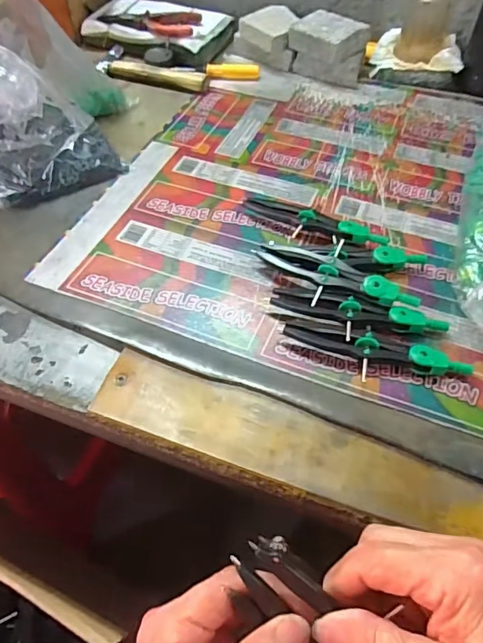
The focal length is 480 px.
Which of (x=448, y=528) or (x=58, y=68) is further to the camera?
(x=58, y=68)

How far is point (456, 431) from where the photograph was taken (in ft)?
1.071

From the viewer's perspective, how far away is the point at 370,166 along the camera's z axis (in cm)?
52.1

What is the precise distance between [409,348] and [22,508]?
591 mm

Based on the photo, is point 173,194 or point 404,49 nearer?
point 173,194

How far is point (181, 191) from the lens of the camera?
493mm

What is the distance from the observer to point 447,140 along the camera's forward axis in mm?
556

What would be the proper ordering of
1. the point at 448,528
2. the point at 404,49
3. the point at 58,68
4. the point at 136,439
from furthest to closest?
the point at 404,49, the point at 58,68, the point at 136,439, the point at 448,528

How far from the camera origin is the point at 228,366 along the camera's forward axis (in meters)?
0.358

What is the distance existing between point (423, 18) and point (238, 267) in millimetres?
452

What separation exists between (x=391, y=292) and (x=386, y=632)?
24.7 centimetres

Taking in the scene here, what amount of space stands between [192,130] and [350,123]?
191mm

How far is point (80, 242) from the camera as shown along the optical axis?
0.444 metres

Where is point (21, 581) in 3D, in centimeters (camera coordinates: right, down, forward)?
(-19.4, 22.9, 41.9)

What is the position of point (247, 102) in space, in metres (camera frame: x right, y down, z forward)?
(0.008, -0.279, 0.609)

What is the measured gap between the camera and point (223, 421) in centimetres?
33.4

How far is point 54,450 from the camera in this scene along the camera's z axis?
719mm

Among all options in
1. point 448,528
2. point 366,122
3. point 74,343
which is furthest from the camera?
point 366,122

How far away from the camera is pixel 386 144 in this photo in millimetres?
549

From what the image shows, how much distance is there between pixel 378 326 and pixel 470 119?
0.366 m

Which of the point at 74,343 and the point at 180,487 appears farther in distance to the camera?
the point at 180,487

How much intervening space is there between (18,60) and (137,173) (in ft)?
0.482

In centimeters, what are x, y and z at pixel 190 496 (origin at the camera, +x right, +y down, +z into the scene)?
(-9.6, 33.1, 89.9)
